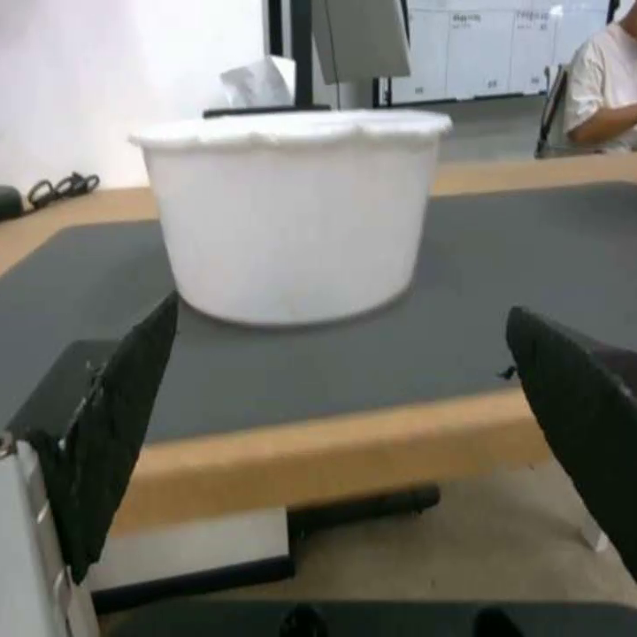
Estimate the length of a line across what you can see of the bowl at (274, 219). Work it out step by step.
Physical span ~ 17.8 cm
Opposite edges: (162, 227), (426, 209)
Apparent span = sqrt((426 - 162)**2 + (227 - 209)**2) = 265 px
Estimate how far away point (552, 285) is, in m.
0.321
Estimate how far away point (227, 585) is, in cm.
106.3
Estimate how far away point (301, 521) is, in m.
1.170
